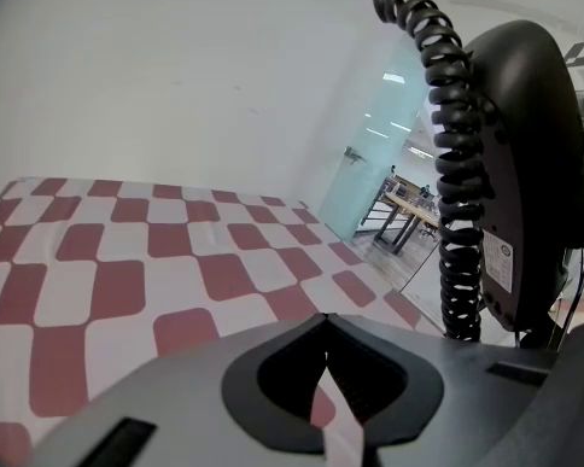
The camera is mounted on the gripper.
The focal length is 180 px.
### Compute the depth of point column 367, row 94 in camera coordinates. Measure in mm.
1037

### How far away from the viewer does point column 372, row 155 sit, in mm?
1417

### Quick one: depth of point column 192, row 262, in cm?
25.3

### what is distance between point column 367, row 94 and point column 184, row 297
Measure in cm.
151.4

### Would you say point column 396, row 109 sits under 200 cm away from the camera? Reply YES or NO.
YES

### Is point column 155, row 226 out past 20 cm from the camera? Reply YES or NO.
YES

